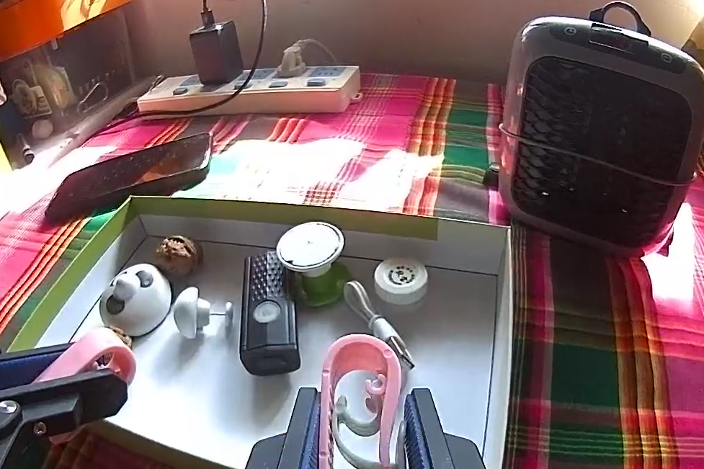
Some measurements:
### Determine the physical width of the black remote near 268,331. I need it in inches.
1.0 in.

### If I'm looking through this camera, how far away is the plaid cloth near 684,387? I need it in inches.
7.1 in.

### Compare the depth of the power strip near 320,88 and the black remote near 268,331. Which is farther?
The power strip.

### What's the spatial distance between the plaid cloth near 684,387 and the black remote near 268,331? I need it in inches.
8.3 in.

